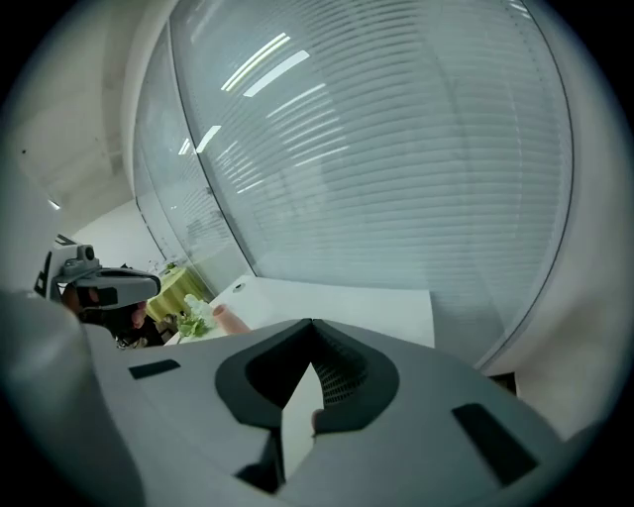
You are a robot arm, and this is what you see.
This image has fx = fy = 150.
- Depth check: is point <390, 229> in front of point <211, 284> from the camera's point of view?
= yep
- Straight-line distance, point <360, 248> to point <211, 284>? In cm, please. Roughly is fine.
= 150
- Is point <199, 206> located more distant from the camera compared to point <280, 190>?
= yep
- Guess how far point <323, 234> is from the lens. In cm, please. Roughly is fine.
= 42
